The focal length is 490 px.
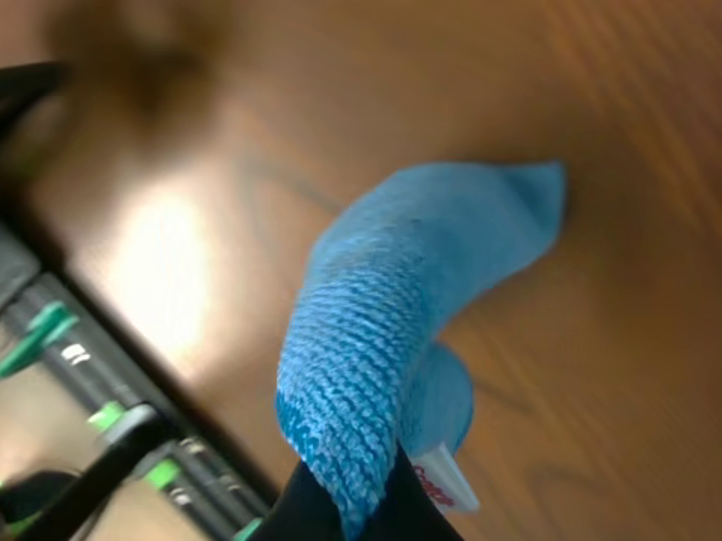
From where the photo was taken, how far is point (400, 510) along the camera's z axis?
0.205 feet

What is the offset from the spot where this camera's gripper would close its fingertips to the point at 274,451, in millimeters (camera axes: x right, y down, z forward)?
(-69, 116, 308)

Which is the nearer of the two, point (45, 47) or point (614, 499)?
point (45, 47)

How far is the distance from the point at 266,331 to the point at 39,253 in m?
0.20

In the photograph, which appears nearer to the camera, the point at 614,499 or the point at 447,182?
the point at 447,182

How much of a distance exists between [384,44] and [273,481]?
359 millimetres

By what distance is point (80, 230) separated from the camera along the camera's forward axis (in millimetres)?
385

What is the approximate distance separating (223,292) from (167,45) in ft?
0.63

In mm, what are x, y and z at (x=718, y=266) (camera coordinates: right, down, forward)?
(265, -3, 368)

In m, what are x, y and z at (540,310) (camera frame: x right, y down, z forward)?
(0.137, 0.031, 0.378)

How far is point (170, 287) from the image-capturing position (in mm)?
388

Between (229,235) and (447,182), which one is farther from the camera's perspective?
(229,235)

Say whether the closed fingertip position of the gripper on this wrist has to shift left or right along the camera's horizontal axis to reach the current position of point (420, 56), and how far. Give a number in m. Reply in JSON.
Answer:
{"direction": "right", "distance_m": 0.047}

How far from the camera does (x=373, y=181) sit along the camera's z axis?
0.37 meters

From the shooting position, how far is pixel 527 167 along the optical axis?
36.4 centimetres

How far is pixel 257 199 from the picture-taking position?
376mm

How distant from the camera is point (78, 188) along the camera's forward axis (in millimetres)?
380

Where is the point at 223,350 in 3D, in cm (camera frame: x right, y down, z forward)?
(-11.2, 6.5, 39.3)

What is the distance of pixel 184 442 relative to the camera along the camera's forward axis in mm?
389

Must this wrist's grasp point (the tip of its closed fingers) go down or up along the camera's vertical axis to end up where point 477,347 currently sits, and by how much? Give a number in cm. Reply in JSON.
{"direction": "down", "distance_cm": 2.6}

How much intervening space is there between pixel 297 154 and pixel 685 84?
0.28 meters

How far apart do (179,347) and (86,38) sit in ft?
0.83

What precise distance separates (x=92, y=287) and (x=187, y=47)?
0.21 metres

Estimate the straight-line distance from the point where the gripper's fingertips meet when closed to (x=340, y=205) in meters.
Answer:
0.29

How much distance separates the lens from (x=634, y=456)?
1.279 ft
